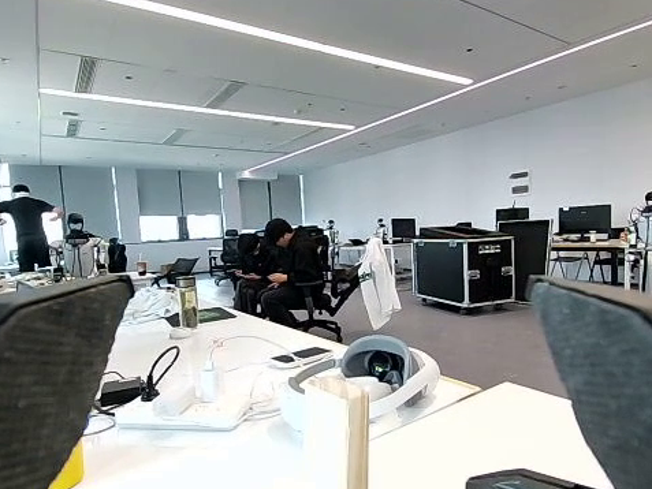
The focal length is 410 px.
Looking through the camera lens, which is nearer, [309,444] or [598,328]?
[598,328]

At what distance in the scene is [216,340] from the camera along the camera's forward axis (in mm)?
1253

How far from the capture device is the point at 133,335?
1403 millimetres

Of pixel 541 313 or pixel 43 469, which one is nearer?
pixel 43 469

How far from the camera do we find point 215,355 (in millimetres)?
1087

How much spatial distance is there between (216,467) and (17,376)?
602 mm

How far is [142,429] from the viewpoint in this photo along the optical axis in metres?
0.699

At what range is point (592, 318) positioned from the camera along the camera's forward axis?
2.61 inches

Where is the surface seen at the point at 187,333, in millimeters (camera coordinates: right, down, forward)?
(-448, 292, 1331)

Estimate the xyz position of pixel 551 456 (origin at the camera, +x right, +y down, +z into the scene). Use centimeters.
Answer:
(30.0, 28.3, 54.2)

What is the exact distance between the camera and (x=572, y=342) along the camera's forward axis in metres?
0.071

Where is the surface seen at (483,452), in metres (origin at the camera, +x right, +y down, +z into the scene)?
(0.217, 0.288, 0.561)

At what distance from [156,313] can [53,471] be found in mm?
1737

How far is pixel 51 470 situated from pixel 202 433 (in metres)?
0.689

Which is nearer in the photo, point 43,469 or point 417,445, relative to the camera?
point 43,469

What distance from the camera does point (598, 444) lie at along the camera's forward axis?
0.066 meters

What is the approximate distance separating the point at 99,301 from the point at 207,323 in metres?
1.523

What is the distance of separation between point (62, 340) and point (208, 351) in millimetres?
1141

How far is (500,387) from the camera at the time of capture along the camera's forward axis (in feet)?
2.532

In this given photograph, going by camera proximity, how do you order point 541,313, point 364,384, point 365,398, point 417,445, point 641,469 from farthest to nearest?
1. point 364,384
2. point 417,445
3. point 365,398
4. point 541,313
5. point 641,469

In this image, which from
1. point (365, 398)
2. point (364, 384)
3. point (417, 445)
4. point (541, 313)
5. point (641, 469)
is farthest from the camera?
point (364, 384)

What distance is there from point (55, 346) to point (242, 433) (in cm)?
67.5

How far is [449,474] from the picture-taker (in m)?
0.520
